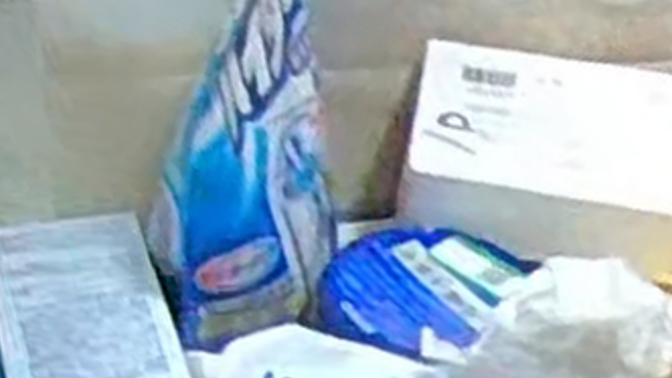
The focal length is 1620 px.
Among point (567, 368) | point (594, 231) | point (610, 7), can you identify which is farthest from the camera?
point (610, 7)

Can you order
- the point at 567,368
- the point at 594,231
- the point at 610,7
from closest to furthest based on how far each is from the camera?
the point at 567,368 → the point at 594,231 → the point at 610,7

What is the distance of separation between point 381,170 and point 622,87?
0.324 feet

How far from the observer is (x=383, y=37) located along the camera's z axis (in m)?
0.57

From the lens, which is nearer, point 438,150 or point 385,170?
point 438,150

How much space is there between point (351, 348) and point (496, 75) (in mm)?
126

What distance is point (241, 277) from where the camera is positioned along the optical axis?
1.621 feet

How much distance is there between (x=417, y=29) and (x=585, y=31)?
2.45 inches

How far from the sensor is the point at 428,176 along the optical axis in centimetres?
52.1

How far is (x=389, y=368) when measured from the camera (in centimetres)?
47.3

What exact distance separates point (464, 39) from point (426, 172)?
7.2 cm

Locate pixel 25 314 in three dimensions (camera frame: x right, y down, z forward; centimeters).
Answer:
(-9.2, 3.7, 47.9)

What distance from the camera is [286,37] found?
535 millimetres

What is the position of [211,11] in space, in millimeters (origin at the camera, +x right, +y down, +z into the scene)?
(-43, -61, 559)

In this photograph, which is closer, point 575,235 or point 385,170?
point 575,235

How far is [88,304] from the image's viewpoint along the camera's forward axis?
1.590 feet

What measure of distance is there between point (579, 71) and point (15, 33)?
193 millimetres

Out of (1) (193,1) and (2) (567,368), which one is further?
(1) (193,1)

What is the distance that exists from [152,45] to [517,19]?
0.428 feet

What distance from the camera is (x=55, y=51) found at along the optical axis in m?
0.55

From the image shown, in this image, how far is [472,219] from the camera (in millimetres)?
526

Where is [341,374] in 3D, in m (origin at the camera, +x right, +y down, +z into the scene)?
(0.002, 0.055, 0.476)

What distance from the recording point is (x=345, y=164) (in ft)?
1.98
